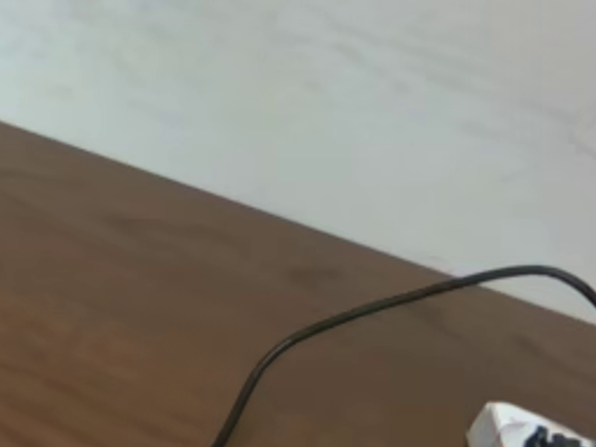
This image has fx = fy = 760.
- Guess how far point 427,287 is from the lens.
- roughly 23.4 in
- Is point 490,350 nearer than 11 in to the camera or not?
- no
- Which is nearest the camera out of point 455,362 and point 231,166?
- point 455,362
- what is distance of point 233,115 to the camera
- roughly 23.0 in
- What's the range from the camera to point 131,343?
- roughly 16.0 in
